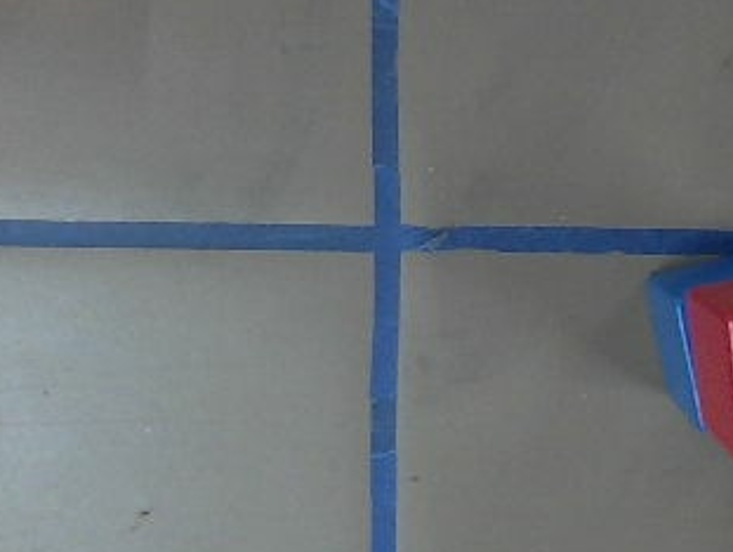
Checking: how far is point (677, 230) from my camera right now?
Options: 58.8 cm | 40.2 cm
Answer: 40.2 cm
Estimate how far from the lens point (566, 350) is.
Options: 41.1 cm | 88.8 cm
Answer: 41.1 cm
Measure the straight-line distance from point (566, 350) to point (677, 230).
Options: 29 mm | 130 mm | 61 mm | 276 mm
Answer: 61 mm
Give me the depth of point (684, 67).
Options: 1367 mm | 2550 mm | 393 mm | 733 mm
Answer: 393 mm
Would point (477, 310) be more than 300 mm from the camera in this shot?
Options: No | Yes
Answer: Yes
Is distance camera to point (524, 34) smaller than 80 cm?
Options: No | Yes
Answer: Yes
